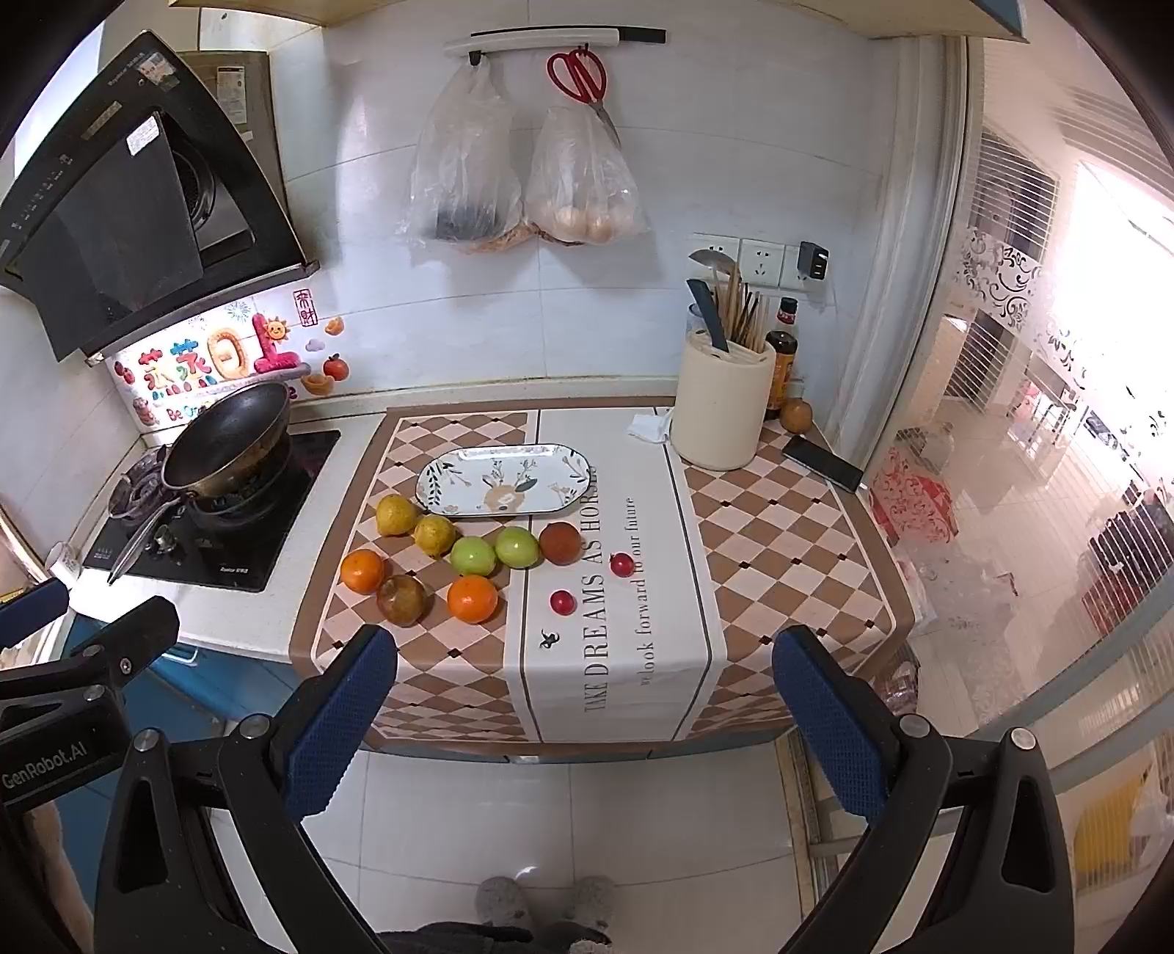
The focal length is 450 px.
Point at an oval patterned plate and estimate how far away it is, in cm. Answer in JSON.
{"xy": [527, 478], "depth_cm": 73.3}
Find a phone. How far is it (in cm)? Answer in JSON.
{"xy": [800, 448], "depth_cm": 78.7}
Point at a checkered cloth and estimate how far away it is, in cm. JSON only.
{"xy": [784, 558], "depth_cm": 61.7}
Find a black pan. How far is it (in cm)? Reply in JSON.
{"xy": [226, 445], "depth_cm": 71.5}
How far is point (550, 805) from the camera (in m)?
1.012
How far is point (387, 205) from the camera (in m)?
0.605
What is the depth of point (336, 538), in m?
0.650
